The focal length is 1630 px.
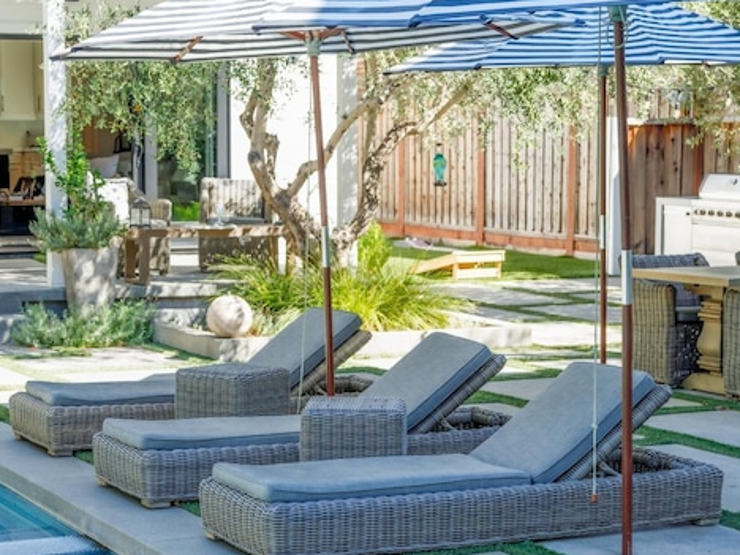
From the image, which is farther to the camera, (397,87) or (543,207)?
(543,207)

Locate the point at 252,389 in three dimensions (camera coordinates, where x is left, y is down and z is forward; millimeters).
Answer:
(558, 532, 7715)

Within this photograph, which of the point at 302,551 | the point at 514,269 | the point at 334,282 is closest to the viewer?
the point at 302,551

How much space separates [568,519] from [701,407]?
11.9ft

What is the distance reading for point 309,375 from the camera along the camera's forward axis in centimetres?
855

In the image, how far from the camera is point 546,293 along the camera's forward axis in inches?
640

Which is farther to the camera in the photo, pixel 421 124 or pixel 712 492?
pixel 421 124

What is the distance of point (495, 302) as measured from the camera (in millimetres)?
15298

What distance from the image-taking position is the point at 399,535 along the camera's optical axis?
5985 mm

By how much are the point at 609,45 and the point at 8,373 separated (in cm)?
477

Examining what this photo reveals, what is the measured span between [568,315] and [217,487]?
861 centimetres

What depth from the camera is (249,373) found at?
773 cm

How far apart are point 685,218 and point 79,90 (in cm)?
705

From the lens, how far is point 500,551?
20.0 feet

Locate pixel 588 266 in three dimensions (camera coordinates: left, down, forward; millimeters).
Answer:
(-2546, -128, 18980)

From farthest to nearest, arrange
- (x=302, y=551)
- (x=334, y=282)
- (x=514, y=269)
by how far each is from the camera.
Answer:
(x=514, y=269), (x=334, y=282), (x=302, y=551)

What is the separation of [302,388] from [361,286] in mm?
4099

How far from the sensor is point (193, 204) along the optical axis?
2029cm

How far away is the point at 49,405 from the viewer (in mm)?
8096

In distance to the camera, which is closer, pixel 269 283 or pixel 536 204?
pixel 269 283

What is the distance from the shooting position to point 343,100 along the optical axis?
16.7 meters

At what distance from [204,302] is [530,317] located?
284cm

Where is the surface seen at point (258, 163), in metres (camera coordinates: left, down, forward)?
(0.91, -0.93, 13.30)
